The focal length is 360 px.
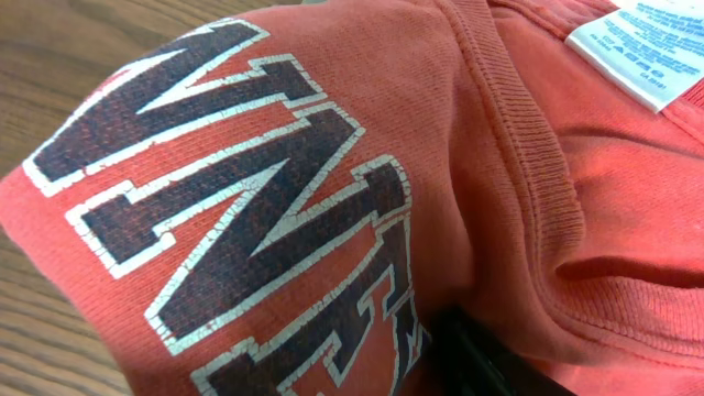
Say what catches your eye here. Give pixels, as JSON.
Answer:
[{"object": "white label", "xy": [649, 44]}, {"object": "shirt", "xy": [496, 165]}]

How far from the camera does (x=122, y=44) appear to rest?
10.31 inches

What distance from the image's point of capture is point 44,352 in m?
0.222

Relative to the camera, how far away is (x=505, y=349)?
0.229 ft

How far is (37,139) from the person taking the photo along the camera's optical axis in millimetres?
244

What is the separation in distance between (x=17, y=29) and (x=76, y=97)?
67 millimetres

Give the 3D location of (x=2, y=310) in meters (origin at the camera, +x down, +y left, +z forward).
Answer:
(0.071, 0.222, 0.224)

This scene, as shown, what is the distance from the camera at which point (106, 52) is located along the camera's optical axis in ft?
0.852

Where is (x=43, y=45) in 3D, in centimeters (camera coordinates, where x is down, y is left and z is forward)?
(-11.1, 22.5, 25.6)

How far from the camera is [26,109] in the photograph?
0.810ft

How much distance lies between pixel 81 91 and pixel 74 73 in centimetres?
1.6

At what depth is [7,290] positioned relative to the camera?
0.226m

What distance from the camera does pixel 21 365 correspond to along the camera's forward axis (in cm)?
21.9

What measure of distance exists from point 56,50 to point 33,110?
4.8 centimetres

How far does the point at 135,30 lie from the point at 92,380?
9.60 inches
